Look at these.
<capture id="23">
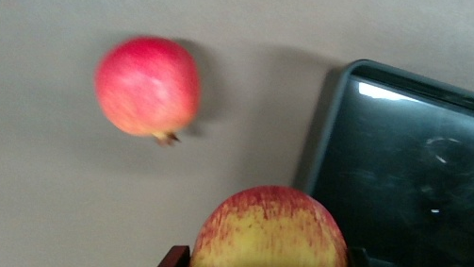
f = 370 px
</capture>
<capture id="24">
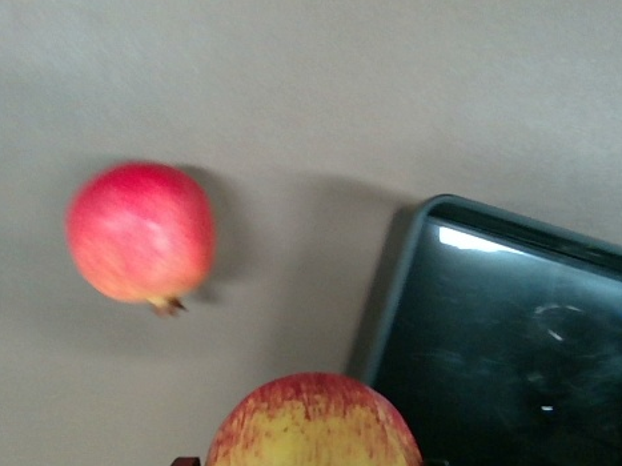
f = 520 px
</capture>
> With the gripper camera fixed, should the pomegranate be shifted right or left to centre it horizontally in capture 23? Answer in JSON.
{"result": "right"}
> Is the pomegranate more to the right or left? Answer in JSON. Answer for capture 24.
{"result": "left"}
